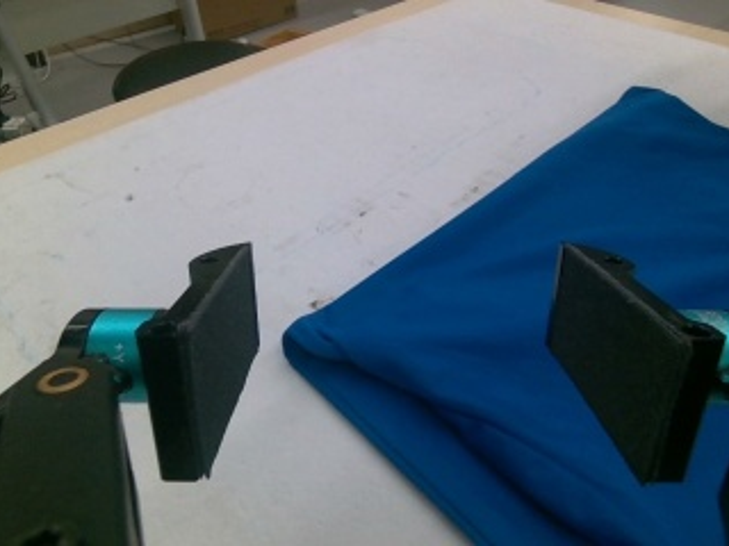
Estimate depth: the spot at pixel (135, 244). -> Approximately 28.5 cm.
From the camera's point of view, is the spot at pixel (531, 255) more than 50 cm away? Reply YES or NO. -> NO.
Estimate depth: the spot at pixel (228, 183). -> Approximately 32.7 cm.
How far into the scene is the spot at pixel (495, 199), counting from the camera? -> Approximately 30.2 cm.
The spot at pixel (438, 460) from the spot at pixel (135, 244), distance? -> Approximately 20.7 cm.
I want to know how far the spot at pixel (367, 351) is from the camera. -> Approximately 22.4 cm.
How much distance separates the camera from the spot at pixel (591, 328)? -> Approximately 9.4 cm.
